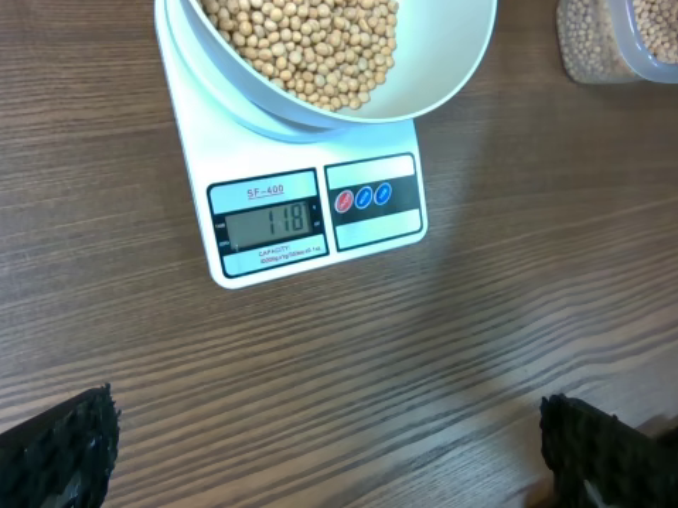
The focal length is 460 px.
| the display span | 5 centimetres. |
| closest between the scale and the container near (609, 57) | The scale. |
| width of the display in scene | 2 centimetres. |
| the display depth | 27 centimetres. |
